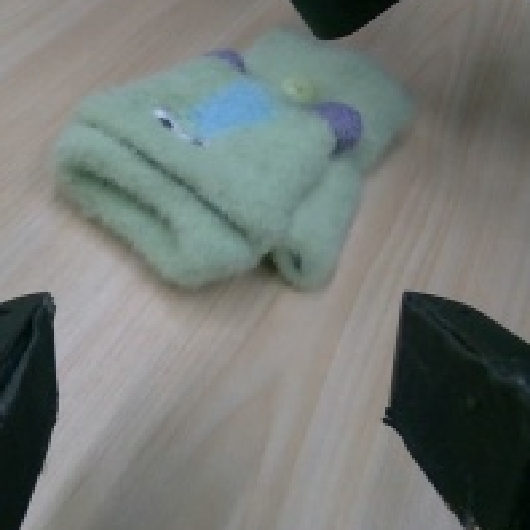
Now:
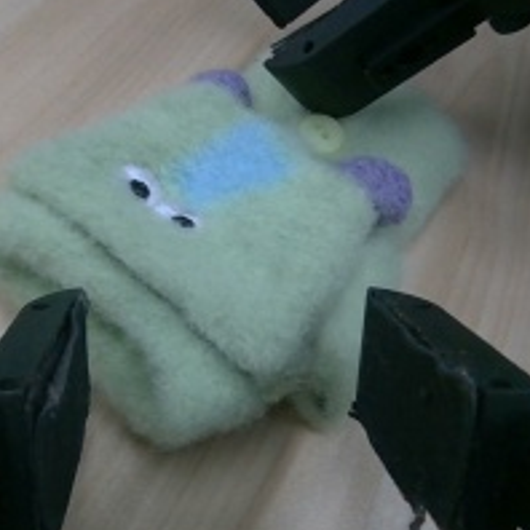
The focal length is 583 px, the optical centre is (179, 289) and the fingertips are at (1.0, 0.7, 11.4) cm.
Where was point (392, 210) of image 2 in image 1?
[347, 135]
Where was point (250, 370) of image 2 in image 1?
[244, 226]
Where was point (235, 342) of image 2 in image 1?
[233, 206]
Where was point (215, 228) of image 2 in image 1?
[218, 147]
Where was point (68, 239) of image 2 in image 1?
[118, 149]
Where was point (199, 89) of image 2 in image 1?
[207, 60]
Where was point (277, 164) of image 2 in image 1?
[263, 108]
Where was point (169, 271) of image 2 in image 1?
[187, 164]
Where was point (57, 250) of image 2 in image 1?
[111, 156]
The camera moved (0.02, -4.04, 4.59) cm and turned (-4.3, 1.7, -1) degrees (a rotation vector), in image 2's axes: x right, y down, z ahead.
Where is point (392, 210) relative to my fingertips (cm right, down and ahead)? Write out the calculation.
In image 1: (347, 135)
Lens distortion: small
Corrected for the turn = (347, 135) rotated by (4.3, -1.7, 1) degrees = (335, 92)
Parallax in y = 92 - 210 = -118 px
Pixels from centre = 92 - 289 = -197 px
Depth = (focal length · move down - pixels from centre · move ahead) / parallax = (583 · (-4.04) - (-197) · 4.59) / (-118) = (-2355.32 - (-904.23)) / (-118) = -1451.09 / (-118) = 12.3 cm
Right of the camera = (x - centre x) · depth / focal length = (392 - 179) · 12.3 / 583 = 4.5 cm
Down from the camera = (y - centre y) · depth / focal length = (210 - 289) · 12.3 / 583 = -1.7 cm
From the fingertips = (right, down, depth) - fingertips = (4.5, -1.7, 12.3) - (1.0, 0.7, 11.4) = (3.5, -2.4, 0.9) cm
Between the fingers? no
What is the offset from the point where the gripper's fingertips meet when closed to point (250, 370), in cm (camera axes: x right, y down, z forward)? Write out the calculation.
In image 1: (244, 226)
Lens distortion: small
Corrected for the turn = (244, 226) rotated by (4.3, -1.7, 1) degrees = (229, 183)
Parallax in y = 183 - 370 = -187 px
Pixels from centre = 183 - 289 = -106 px
Depth = (focal length · move down - pixels from centre · move ahead) / parallax = (583 · (-4.04) - (-106) · 4.59) / (-187) = (-2355.32 - (-486.54)) / (-187) = -1868.78 / (-187) = 10.0 cm
Right of the camera = (x - centre x) · depth / focal length = (250 - 179) · 10.0 / 583 = 1.2 cm
Down from the camera = (y - centre y) · depth / focal length = (370 - 289) · 10.0 / 583 = 1.4 cm
From the fingertips = (right, down, depth) - fingertips = (1.2, 1.4, 10.0) - (1.0, 0.7, 11.4) = (0.2, 0.7, -1.4) cm
Between the fingers? yes
